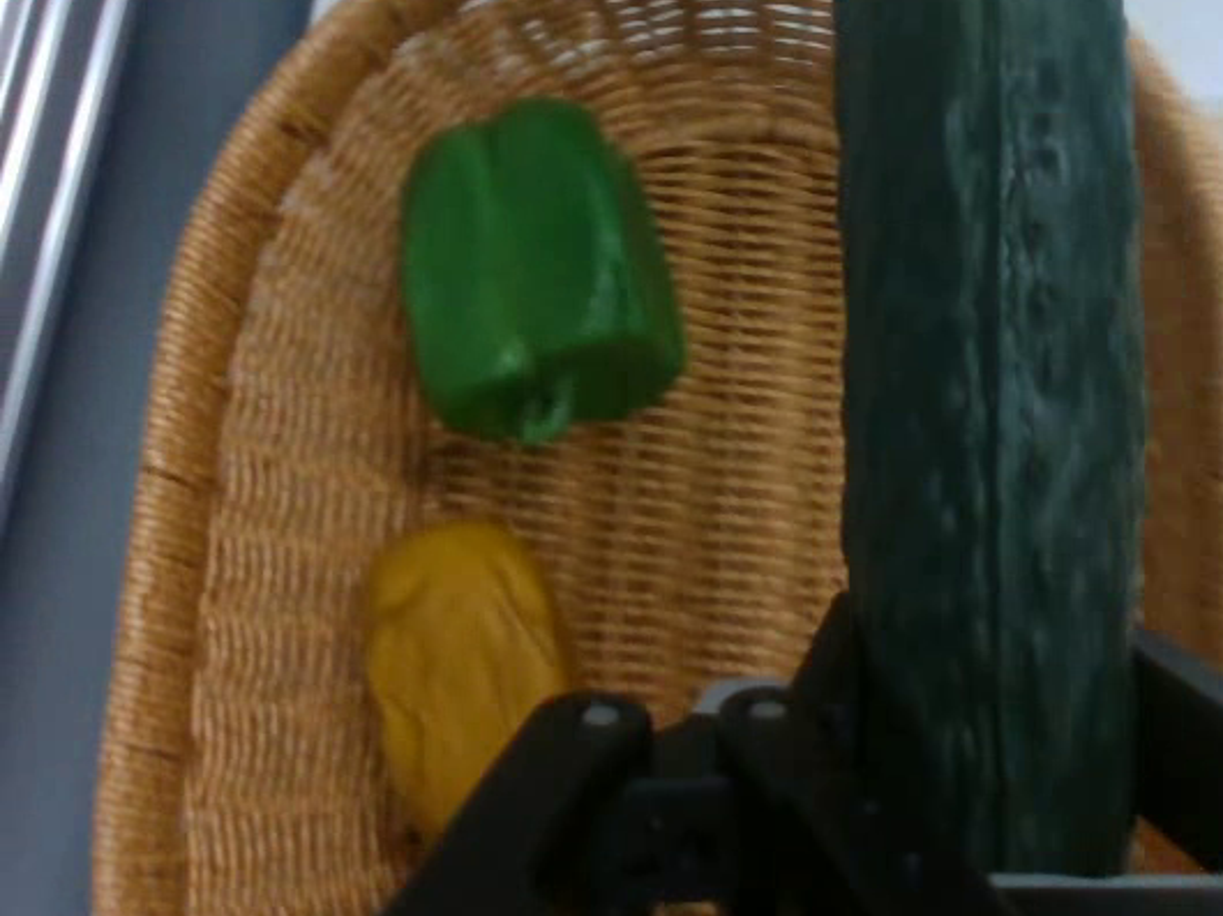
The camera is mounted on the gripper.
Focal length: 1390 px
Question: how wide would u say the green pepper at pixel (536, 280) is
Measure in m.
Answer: ~0.068 meters

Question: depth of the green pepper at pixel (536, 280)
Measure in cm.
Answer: ~34.2 centimeters

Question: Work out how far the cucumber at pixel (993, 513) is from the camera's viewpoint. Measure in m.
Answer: ~0.137 meters

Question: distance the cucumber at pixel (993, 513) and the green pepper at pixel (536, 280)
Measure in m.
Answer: ~0.222 meters

